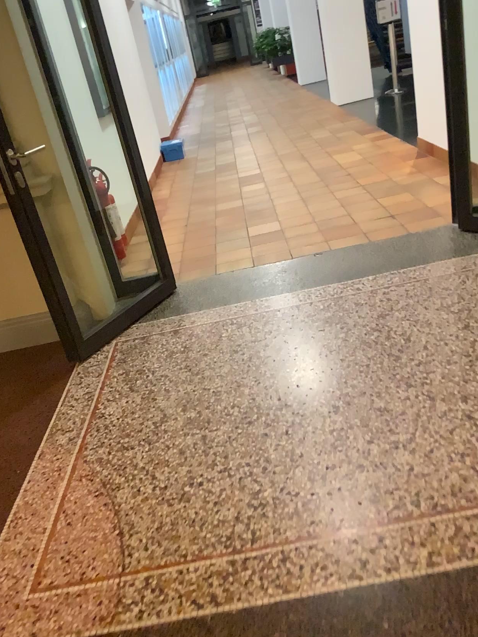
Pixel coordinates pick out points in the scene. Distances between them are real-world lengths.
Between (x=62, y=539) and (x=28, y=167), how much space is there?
1991 millimetres

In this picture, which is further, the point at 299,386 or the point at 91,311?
the point at 91,311

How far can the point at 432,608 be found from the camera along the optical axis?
148 centimetres

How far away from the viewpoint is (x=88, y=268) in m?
3.52

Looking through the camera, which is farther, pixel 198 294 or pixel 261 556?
pixel 198 294

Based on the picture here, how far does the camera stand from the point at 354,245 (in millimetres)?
3852

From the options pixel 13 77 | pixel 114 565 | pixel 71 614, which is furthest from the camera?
pixel 13 77

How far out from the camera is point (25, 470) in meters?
2.38

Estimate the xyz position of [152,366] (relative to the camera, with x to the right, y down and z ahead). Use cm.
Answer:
(-42, 23, 295)

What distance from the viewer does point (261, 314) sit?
321 cm

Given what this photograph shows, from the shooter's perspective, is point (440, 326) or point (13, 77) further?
point (13, 77)

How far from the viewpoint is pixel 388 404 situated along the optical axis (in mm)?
2277

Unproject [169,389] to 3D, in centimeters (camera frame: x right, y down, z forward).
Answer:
(-31, 31, 271)

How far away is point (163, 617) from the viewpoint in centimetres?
163

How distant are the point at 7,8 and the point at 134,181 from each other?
40.3 inches

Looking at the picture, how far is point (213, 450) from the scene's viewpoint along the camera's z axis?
7.36 ft

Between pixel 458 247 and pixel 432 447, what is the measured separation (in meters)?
1.81

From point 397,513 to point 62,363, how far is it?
6.55 feet

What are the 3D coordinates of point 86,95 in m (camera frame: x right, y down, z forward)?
(-1.14, -1.66, 4.56)

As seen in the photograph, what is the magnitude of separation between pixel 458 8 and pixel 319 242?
1.53m

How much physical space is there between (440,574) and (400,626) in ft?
0.61

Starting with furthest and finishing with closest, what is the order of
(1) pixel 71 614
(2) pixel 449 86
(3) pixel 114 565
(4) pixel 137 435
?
(2) pixel 449 86, (4) pixel 137 435, (3) pixel 114 565, (1) pixel 71 614

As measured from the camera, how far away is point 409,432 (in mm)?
2100
